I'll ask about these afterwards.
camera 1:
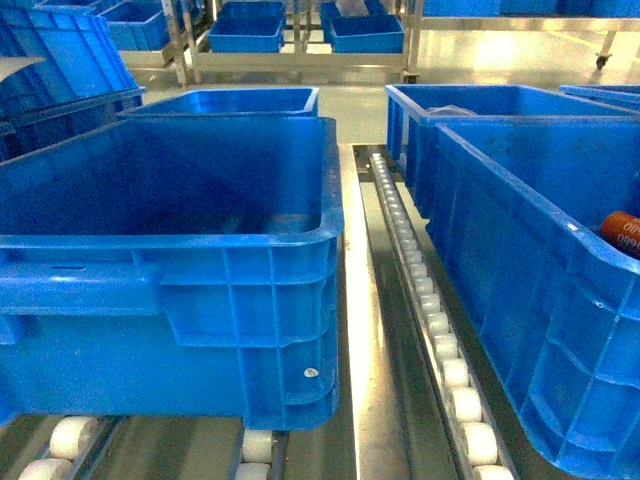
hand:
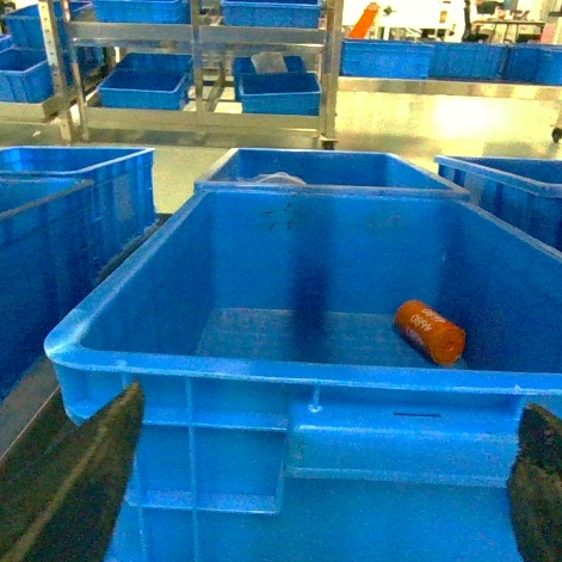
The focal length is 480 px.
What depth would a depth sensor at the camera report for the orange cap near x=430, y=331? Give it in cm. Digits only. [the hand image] 50.4
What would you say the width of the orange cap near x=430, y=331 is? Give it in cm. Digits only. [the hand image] 4.3
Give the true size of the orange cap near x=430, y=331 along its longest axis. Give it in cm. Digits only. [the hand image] 8.7
